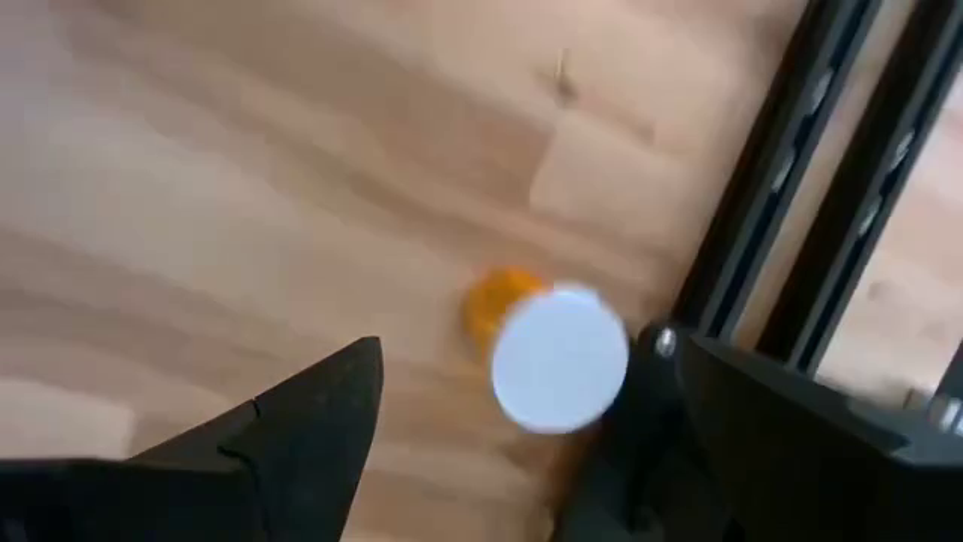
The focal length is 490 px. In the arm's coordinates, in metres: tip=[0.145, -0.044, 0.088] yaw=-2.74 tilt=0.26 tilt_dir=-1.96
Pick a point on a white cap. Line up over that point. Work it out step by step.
White cap: at (560, 354)
Where the gripper would land: (467, 267)
Offset right in the picture ≈ 0.021 m
Offset up in the picture ≈ -0.018 m
Picture right, in the arm's axes = (cos(yaw), sin(yaw)) = (cos(-2.74), sin(-2.74)) = (-0.920, -0.391)
Picture up, in the arm's axes = (-sin(yaw), cos(yaw)) = (0.391, -0.920)
Move = offset right · picture right + offset up · picture up = 0.021 · (-0.920, -0.391) + (-0.018) · (0.391, -0.920) = (-0.026, 0.008) m
Goal = tip + move = (0.145, -0.044) + (-0.026, 0.008) = (0.119, -0.036) m
Distance to move = √((-0.026)² + 0.008²) = 0.027 m
Lined up before the move (within 0.02 m)? 0.027 ≥ 0.02, so no
